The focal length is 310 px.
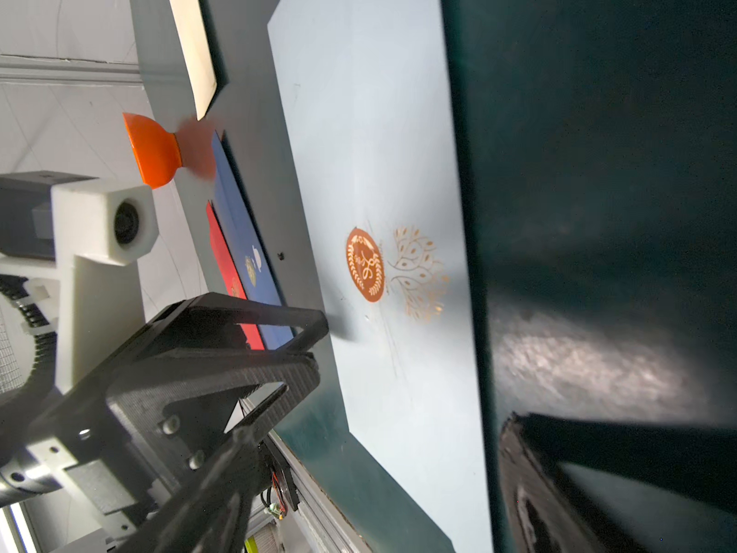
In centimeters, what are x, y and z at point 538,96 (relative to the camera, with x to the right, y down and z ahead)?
(3.6, -3.6, 6.5)

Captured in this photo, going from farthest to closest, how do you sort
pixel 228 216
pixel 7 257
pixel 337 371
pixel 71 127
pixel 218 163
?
pixel 71 127 > pixel 228 216 > pixel 218 163 > pixel 337 371 > pixel 7 257

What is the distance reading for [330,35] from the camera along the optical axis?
0.115 metres

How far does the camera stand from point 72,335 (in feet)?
0.422

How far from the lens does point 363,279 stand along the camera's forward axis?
0.141 metres

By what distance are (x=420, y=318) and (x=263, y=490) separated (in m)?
0.489

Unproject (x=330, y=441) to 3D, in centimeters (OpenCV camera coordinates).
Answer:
(-2.9, 11.9, 24.3)

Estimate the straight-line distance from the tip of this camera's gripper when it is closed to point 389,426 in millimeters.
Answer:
65

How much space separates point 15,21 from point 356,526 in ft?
2.951

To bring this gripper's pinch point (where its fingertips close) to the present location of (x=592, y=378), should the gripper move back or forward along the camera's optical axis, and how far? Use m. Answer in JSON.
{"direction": "back", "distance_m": 0.025}

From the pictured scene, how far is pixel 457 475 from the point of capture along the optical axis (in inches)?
4.78

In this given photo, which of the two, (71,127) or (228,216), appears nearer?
(228,216)

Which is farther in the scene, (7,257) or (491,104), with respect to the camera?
(7,257)

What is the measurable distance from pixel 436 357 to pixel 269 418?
8.2cm

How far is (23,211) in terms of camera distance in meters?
0.123

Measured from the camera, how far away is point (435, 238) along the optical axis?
0.323ft

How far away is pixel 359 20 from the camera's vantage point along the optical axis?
101 mm

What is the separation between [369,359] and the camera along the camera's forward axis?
156 millimetres

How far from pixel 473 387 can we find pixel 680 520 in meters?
0.050

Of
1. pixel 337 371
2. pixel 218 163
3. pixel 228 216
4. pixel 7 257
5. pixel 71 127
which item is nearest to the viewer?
pixel 7 257

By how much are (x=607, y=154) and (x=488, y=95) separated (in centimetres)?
2.9

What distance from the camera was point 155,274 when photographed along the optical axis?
703 mm

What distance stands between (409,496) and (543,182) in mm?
155

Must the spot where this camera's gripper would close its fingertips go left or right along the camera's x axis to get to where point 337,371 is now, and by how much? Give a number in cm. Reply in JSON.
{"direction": "left", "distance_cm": 2.0}

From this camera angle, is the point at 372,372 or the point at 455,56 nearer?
the point at 455,56

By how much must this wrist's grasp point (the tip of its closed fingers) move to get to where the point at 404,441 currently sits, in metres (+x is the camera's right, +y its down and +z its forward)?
(0.016, 0.023, 0.052)

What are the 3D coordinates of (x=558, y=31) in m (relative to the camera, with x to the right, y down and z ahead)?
(0.037, -0.045, 0.059)
